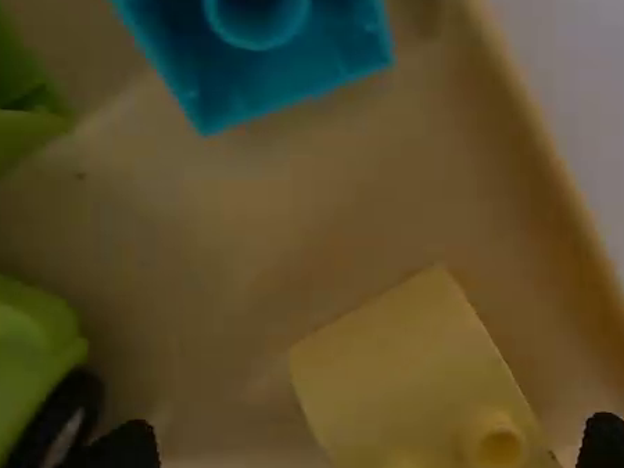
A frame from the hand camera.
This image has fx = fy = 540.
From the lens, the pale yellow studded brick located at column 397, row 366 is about 0.090m away.
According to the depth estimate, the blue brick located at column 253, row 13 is 0.080m from the camera.
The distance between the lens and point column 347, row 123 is 0.096m.
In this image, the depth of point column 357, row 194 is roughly 0.098m.
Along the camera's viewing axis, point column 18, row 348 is 0.086m out.
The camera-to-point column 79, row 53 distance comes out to 0.095m.
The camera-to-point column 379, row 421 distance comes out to 0.087m.
